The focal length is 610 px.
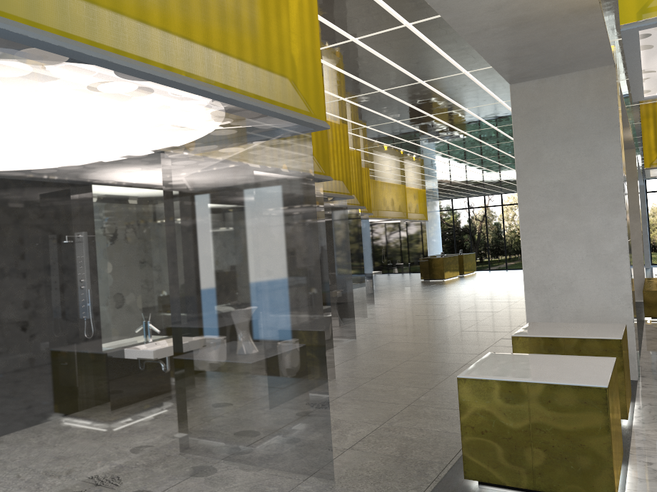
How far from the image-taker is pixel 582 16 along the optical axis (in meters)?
8.90

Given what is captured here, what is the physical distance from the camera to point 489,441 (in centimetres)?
657

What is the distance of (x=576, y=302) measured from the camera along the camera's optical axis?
11975 mm

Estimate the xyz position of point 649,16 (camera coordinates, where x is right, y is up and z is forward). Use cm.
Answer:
(243, 179, 541)

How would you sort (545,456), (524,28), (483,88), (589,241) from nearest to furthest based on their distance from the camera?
1. (545,456)
2. (524,28)
3. (589,241)
4. (483,88)

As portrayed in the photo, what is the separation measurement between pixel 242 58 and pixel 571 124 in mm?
8199

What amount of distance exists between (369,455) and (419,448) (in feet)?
2.28

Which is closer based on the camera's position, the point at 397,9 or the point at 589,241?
the point at 397,9

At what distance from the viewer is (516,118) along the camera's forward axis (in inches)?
484

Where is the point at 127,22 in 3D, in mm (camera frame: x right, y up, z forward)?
(-1365, 1550, 4024)

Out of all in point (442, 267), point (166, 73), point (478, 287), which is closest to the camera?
point (166, 73)

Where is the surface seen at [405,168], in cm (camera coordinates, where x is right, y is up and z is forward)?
(329, 348, 2882)

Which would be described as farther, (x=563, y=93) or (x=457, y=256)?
(x=457, y=256)

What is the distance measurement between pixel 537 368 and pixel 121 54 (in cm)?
531

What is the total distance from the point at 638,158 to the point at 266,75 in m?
27.6

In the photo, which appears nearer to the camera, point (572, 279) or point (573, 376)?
point (573, 376)

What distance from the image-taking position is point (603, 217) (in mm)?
11776

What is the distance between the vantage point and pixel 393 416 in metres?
9.40

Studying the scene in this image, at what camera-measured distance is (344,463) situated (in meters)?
7.38

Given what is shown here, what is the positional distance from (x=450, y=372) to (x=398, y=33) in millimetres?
6381

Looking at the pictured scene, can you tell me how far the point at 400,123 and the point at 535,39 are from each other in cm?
834

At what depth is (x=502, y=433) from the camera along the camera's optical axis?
21.4 ft

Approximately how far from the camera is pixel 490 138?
73.1ft
